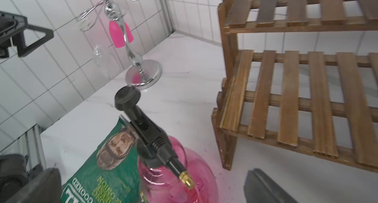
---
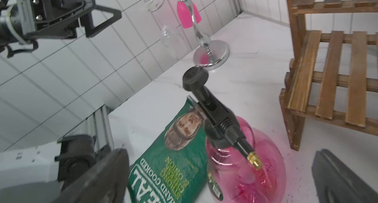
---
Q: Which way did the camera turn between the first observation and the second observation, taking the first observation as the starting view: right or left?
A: left
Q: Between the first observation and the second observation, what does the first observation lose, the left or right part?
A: left
